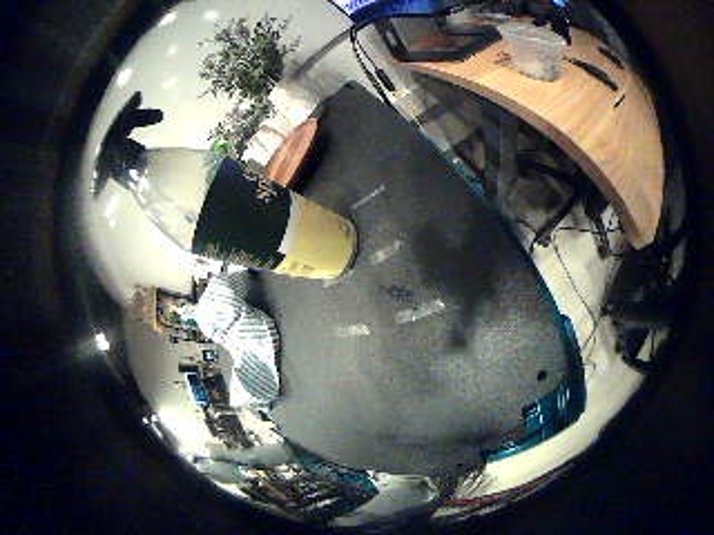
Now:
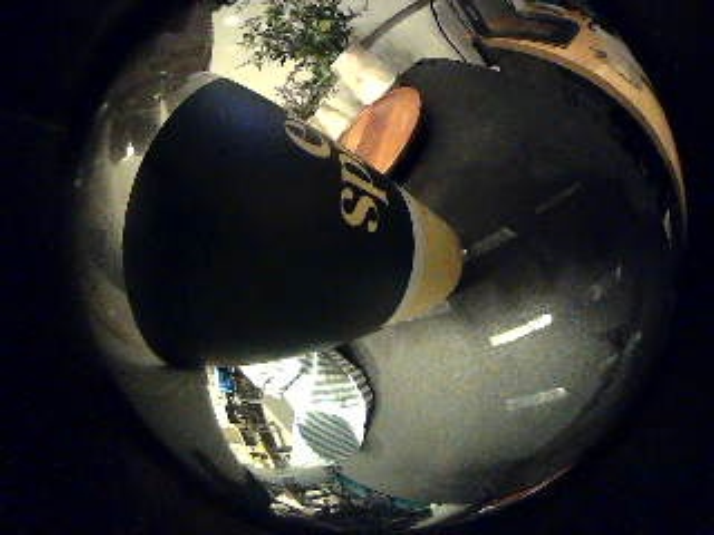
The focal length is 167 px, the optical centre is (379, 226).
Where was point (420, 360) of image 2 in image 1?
[297, 302]
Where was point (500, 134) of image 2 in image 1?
[354, 156]
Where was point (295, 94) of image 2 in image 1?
[240, 120]
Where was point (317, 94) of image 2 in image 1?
[258, 119]
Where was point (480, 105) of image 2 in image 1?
[355, 132]
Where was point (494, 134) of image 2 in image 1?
[351, 156]
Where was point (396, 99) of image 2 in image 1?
[309, 126]
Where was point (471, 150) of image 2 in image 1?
[337, 168]
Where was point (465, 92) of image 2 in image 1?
[353, 120]
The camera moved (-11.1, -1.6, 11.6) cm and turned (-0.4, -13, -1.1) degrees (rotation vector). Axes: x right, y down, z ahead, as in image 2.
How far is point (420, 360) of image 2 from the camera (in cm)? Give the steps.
Match in image 1: (297, 302)
Lens distortion: too large to triangulate
Depth by eye ≈ 12.9 cm
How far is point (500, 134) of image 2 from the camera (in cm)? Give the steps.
Match in image 1: (354, 156)
Lens distortion: too large to triangulate
Depth by eye ≈ 14.2 cm
